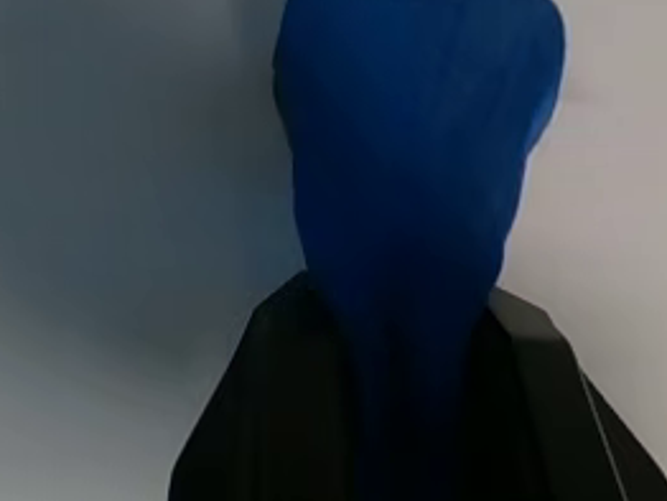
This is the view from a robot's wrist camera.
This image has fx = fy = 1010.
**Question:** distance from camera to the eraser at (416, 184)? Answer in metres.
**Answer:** 0.119 m from the camera.

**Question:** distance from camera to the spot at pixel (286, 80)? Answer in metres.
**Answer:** 0.124 m from the camera.

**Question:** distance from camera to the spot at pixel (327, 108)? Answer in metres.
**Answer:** 0.121 m from the camera.

